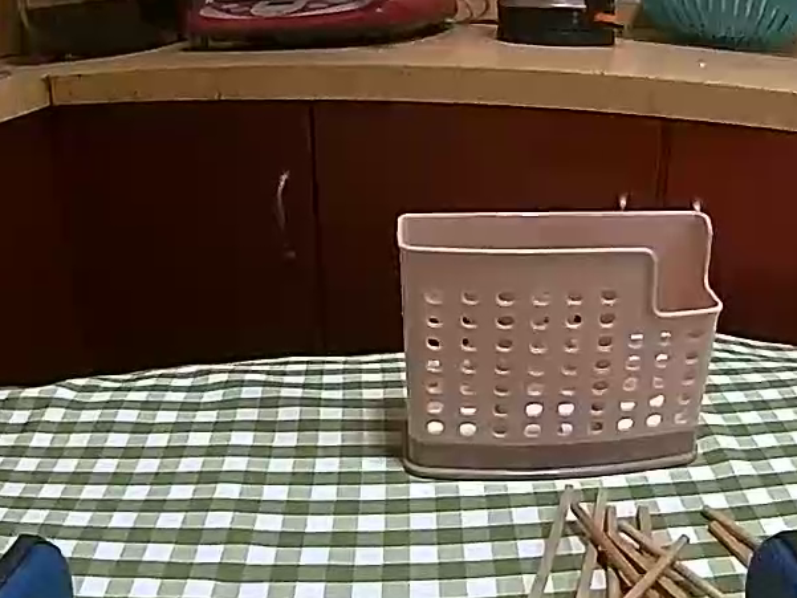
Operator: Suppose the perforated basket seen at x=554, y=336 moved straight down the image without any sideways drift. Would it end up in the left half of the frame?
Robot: no
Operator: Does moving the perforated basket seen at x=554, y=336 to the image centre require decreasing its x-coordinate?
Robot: yes
